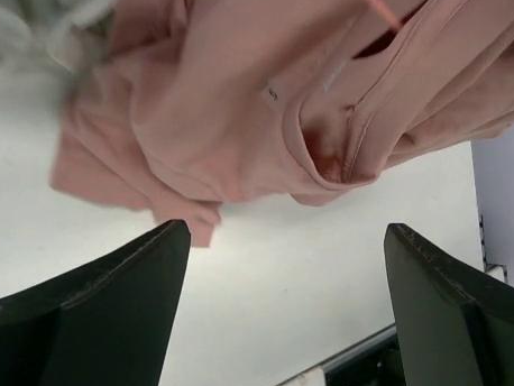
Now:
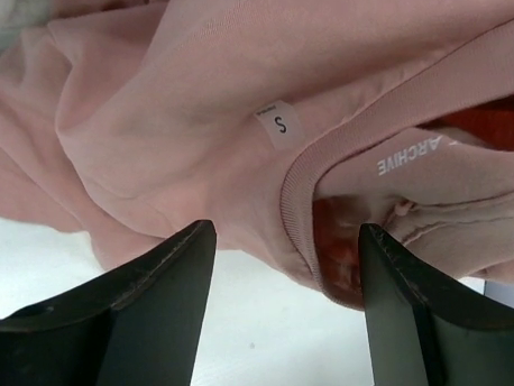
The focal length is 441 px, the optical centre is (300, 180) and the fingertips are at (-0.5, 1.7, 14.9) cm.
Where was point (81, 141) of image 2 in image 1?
[147, 134]
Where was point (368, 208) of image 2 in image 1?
[335, 121]
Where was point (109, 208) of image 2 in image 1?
[170, 182]
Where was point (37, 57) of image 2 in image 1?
[109, 84]
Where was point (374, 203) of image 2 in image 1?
[336, 117]
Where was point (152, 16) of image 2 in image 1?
[176, 43]
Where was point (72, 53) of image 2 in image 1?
[133, 75]
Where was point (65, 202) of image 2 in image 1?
[136, 184]
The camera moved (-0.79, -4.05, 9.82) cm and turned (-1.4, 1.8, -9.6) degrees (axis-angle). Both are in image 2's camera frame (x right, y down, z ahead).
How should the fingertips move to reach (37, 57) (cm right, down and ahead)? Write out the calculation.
Match in image 1: (109, 84)
Lens distortion: small
Without the rotation = (109, 84) rotated by (1.4, -1.8, 9.6) degrees = (111, 39)
Parallax in x = 111 - 37 = 74 px
Pixels from centre = 111 - 300 = -189 px
Depth = (focal length · move right - pixels from centre · move ahead) / parallax = (441 · (-0.79) - (-189) · 9.82) / 74 = (-348.39 - (-1855.98)) / 74 = 1507.59 / 74 = 20.4 cm
Right of the camera ≈ -12.4 cm
Down from the camera ≈ -5.8 cm
Offset = (right, down, depth) - fingertips = (-12.4, -5.8, 20.4) - (-0.5, 1.7, 14.9) = (-11.9, -7.5, 5.5) cm
If I closed now, would that point be between the fingertips? no
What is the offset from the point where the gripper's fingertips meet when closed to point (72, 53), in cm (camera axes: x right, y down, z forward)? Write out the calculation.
Match in image 1: (133, 75)
Lens distortion: small
Without the rotation = (133, 75) rotated by (1.4, -1.8, 9.6) degrees = (137, 34)
Parallax in x = 137 - 72 = 65 px
Pixels from centre = 137 - 300 = -163 px
Depth = (focal length · move right - pixels from centre · move ahead) / parallax = (441 · (-0.79) - (-163) · 9.82) / 65 = (-348.39 - (-1600.66)) / 65 = 1252.27 / 65 = 19.3 cm
Right of the camera ≈ -10.2 cm
Down from the camera ≈ -5.6 cm
Offset = (right, down, depth) - fingertips = (-10.2, -5.6, 19.3) - (-0.5, 1.7, 14.9) = (-9.7, -7.3, 4.4) cm
If I closed now, would that point be between the fingertips? no
